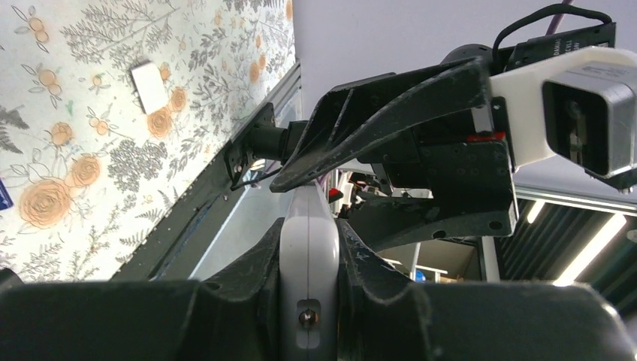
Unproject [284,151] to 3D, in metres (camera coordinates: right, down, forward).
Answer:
(-0.064, -0.058, 0.578)

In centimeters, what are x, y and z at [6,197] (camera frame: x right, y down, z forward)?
(-22.1, 0.9, 22.5)

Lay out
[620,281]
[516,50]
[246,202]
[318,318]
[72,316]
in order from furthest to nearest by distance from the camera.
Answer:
[620,281], [246,202], [516,50], [318,318], [72,316]

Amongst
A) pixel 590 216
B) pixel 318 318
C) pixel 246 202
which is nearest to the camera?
pixel 318 318

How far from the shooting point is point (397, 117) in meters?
0.166

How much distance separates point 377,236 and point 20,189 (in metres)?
0.266

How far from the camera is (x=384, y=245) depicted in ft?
0.669

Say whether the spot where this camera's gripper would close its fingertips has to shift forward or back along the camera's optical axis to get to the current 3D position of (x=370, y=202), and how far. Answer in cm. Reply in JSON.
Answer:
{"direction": "forward", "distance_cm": 9.2}

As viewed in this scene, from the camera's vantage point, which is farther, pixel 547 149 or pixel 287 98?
pixel 287 98

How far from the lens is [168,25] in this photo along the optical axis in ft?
1.188

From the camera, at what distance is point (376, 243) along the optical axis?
0.670 feet

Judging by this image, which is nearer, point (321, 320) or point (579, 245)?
point (321, 320)

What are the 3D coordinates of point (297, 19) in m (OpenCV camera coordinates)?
(-0.054, -0.387, 0.760)

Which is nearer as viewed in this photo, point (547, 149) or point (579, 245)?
point (547, 149)

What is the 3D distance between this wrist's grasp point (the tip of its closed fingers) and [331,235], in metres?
0.060

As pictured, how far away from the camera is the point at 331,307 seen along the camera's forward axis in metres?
0.087

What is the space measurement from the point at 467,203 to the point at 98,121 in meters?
0.319

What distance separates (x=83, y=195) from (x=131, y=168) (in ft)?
0.195

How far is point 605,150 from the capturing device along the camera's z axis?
0.142 metres

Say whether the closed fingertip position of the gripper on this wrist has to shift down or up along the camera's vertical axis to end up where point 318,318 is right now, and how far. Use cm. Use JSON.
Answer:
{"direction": "down", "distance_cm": 1.7}

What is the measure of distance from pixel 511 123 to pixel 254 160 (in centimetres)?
49.8

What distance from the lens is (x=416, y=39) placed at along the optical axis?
72.5 centimetres

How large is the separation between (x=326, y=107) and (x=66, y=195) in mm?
241

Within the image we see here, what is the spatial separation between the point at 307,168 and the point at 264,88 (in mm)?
514

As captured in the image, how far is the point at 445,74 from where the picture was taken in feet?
0.506

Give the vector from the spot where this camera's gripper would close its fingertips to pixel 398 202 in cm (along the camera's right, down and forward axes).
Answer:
(5.8, -0.5, 7.9)

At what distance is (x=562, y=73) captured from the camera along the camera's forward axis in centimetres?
16.9
